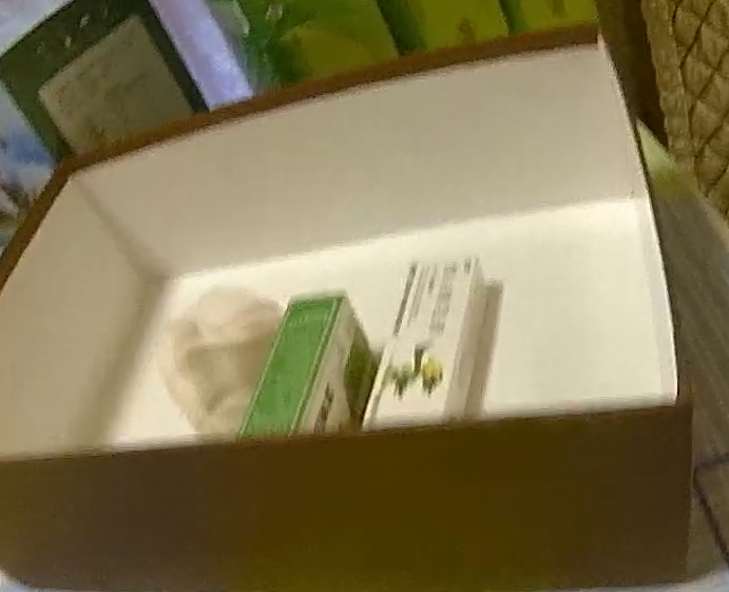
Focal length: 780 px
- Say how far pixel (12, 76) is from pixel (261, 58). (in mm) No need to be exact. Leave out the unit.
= 155
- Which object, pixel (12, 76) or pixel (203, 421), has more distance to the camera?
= pixel (12, 76)
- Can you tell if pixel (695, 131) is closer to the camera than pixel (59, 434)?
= No.
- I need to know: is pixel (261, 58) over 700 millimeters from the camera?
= No.
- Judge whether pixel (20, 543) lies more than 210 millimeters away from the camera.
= Yes.
